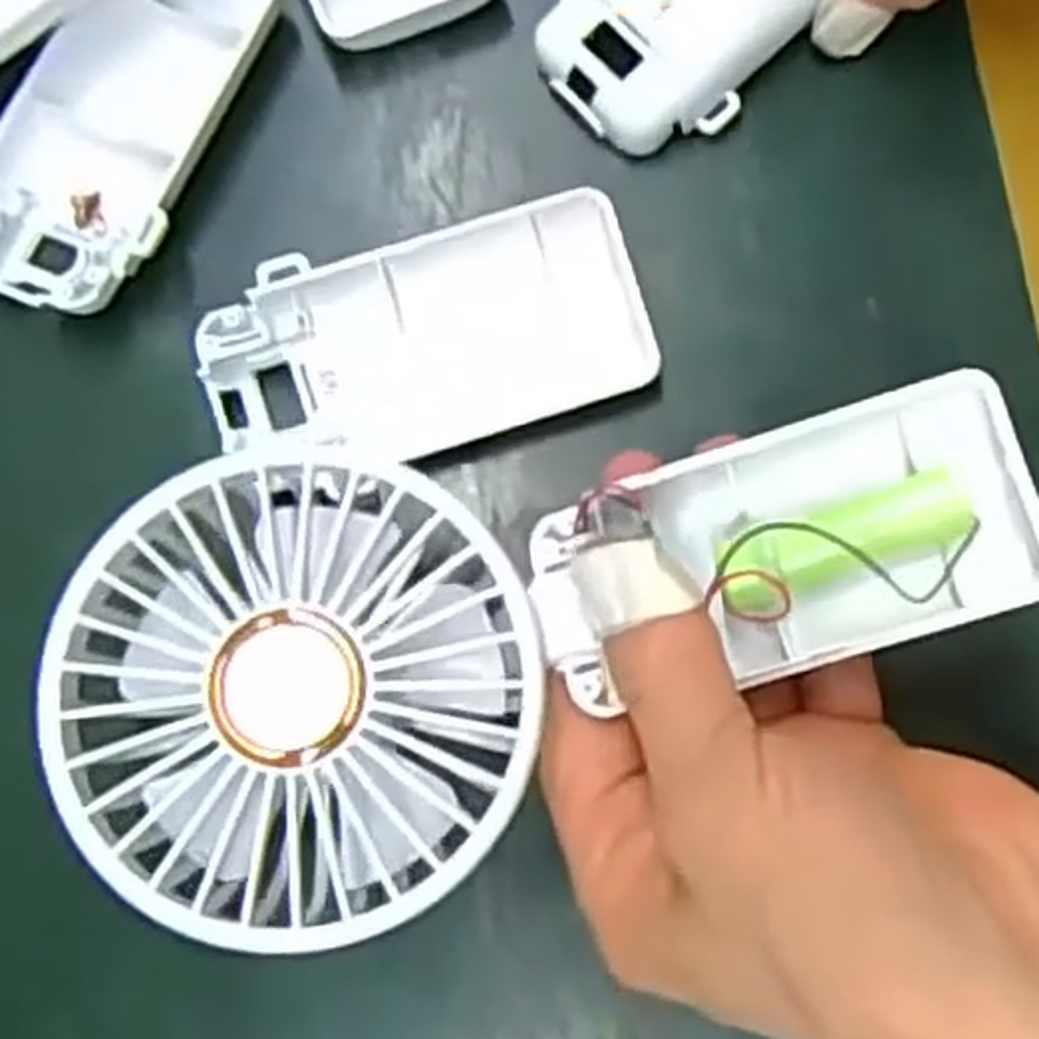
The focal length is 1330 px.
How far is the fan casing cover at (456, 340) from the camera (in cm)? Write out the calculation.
Edge pixels: (204, 393), (640, 290)
Actual size ≈ 9.8 cm
Size in the image = √((640 - 204)² + (393 - 290)²) = 448 px
Depth = focal length × actual size / size in the image = 1330 × 9.8 / 448 = 29.1 cm
